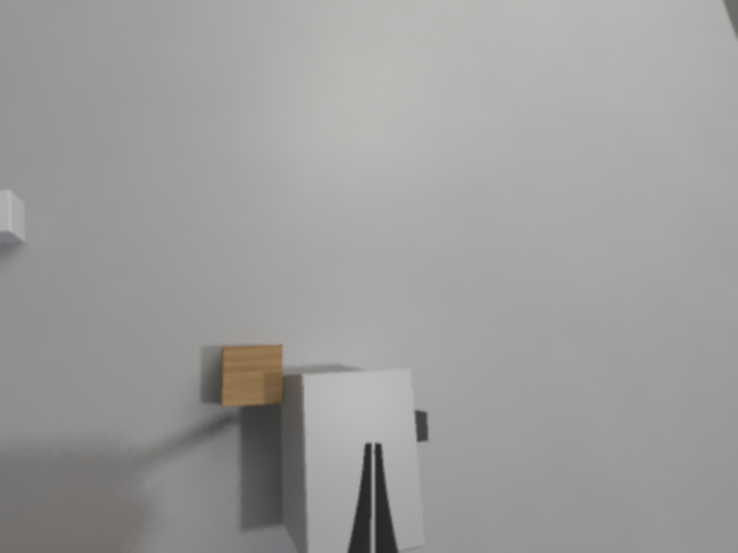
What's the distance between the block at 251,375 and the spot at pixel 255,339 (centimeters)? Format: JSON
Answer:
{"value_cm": 3.6}
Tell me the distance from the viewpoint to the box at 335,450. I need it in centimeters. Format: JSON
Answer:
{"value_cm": 19.6}
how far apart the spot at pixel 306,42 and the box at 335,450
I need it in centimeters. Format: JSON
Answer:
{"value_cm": 26.2}
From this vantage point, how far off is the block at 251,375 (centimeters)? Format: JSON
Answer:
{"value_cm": 22.7}
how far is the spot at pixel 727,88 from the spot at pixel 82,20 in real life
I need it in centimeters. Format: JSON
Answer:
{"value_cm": 55.9}
